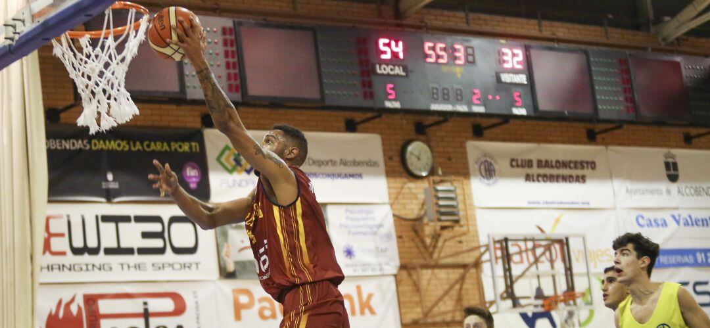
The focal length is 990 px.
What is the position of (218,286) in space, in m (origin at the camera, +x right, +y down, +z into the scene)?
(-1.82, 1.63, 13.26)

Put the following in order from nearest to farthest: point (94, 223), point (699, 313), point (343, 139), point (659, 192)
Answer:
point (699, 313)
point (94, 223)
point (343, 139)
point (659, 192)

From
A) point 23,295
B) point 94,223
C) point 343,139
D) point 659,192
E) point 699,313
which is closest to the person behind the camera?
point 699,313

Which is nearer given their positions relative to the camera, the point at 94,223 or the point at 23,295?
the point at 23,295

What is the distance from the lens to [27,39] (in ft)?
23.1

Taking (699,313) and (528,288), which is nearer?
(699,313)

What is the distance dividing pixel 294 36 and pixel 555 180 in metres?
5.77

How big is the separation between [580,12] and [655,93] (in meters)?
2.65

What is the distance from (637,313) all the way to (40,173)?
21.3 feet

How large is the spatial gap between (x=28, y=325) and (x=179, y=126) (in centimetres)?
415

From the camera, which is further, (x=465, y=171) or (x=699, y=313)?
(x=465, y=171)

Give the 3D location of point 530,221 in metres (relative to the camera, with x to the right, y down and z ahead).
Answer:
(2.83, 0.93, 16.02)

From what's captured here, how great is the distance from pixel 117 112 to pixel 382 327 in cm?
725

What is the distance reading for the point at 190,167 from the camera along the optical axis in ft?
44.0

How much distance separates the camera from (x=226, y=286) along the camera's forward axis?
13.3 metres

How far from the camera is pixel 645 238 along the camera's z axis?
289 inches

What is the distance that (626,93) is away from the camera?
15492 mm

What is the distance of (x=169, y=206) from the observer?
43.3 feet

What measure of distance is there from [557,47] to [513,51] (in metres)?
0.90

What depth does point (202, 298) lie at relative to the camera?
13070 mm

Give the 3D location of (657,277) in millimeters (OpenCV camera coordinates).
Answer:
(5095, 1914, 16703)

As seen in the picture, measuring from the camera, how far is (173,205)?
13203mm

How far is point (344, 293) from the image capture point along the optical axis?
46.3ft
